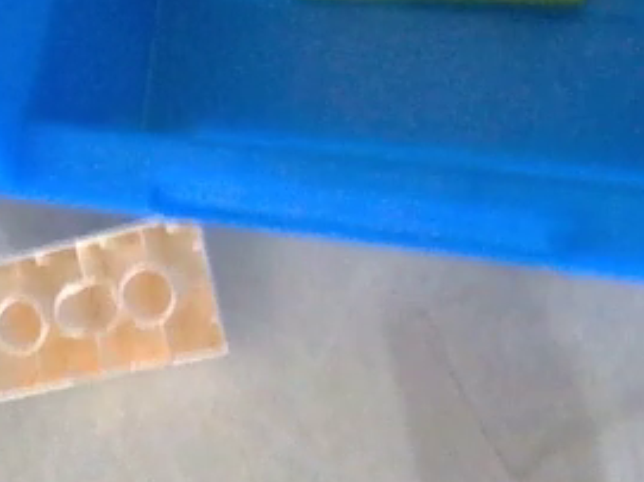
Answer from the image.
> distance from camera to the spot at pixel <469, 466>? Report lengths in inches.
8.4 in
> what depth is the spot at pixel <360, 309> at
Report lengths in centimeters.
21.8 cm
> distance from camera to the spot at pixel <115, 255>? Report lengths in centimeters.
20.7 cm
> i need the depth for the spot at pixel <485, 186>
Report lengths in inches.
6.2 in
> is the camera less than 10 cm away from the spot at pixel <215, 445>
no
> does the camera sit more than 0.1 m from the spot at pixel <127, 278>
yes
